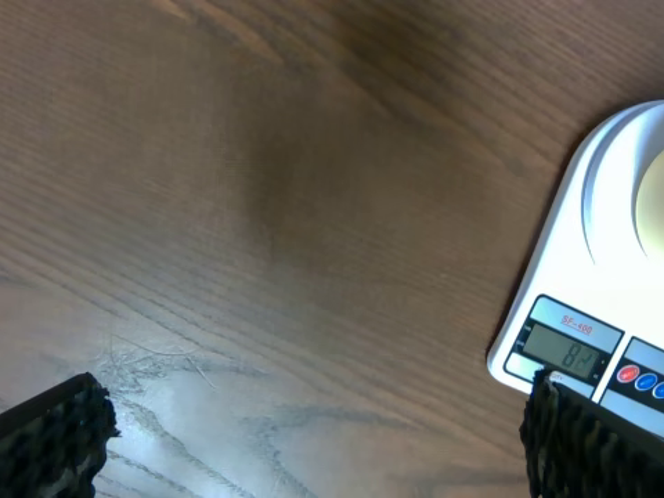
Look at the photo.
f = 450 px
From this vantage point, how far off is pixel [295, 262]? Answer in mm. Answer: 276mm.
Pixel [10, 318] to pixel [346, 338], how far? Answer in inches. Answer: 8in.
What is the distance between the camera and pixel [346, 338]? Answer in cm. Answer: 28cm.
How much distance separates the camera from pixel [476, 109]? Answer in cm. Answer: 30cm.
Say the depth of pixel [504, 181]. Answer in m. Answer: 0.30m.
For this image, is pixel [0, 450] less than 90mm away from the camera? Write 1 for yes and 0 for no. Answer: 1
